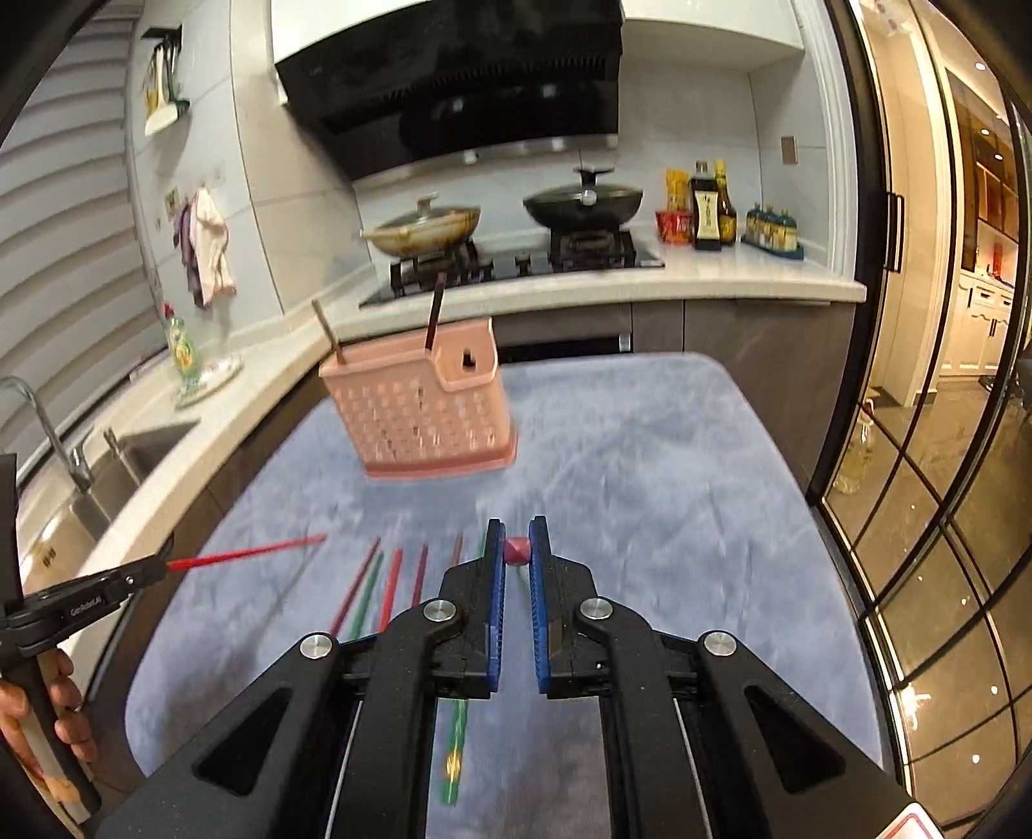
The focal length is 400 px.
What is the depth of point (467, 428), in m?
0.408
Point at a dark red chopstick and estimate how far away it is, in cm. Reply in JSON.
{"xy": [309, 540], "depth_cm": 38.3}
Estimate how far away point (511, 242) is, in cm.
123.3
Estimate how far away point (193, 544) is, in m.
0.428
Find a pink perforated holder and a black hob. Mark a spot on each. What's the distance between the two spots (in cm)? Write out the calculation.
Pink perforated holder: at (420, 412), depth ≈ 39.3 cm
Black hob: at (600, 248), depth ≈ 96.9 cm
Offset in the image plane ≈ 56.5 cm
Depth offset = 96.9 - 39.3 = 57.6 cm
Distance = √(offset in the image plane² + depth offset²) = √(56.5² + 57.6²) = 80.7 cm
